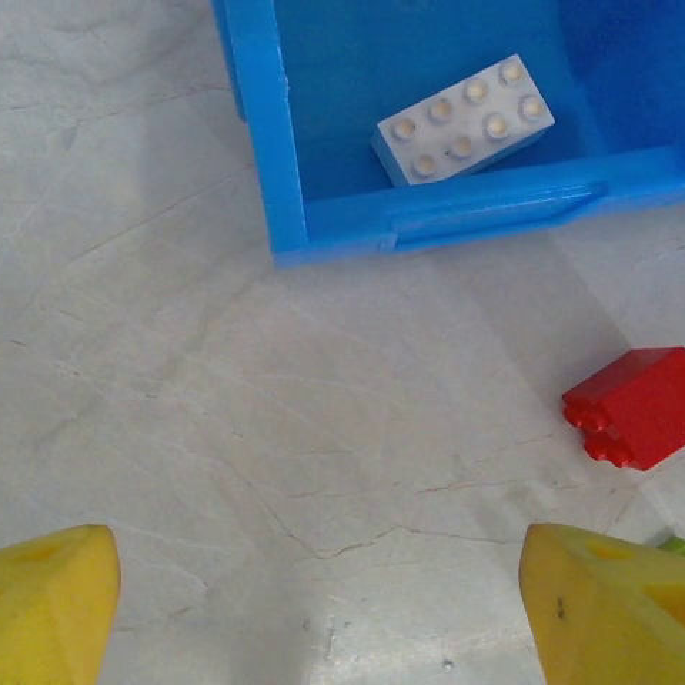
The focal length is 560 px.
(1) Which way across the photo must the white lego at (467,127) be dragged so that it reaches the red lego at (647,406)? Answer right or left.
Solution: right
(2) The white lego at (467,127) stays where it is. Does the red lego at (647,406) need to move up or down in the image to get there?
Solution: up
